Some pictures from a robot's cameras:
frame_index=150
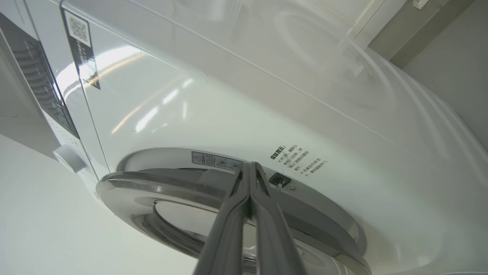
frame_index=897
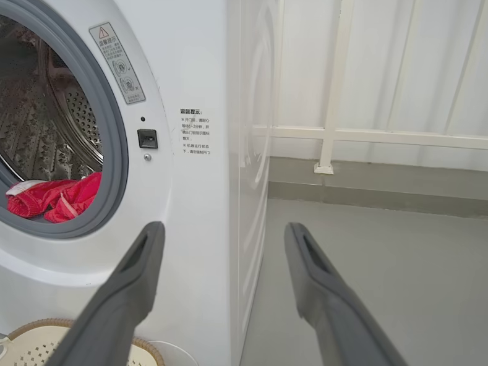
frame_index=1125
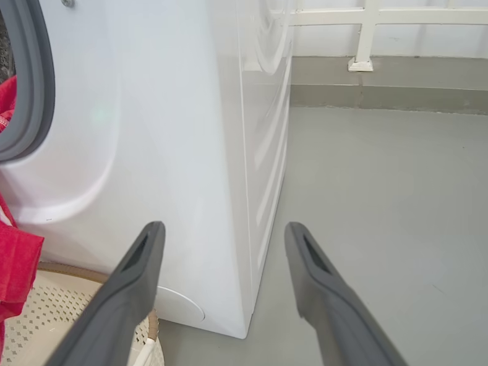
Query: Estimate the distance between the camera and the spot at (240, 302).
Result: Roughly 14.0 inches from the viewpoint.
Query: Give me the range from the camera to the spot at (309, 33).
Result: The camera is 37.3 inches from the spot at (309, 33).
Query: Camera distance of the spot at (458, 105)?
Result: About 33.1 inches.
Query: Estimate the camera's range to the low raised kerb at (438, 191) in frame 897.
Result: The low raised kerb at (438, 191) in frame 897 sits about 40.9 inches away.
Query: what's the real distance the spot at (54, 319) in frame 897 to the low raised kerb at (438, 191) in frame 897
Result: Close to 44.3 inches.
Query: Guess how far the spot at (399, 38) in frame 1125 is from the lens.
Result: Maybe 37.9 inches.
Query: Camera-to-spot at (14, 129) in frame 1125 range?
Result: Looks like 10.4 inches.
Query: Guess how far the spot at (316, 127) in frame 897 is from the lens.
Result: Looks like 44.5 inches.
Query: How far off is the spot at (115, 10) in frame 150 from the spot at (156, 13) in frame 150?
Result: About 1.1 inches, straight-line.
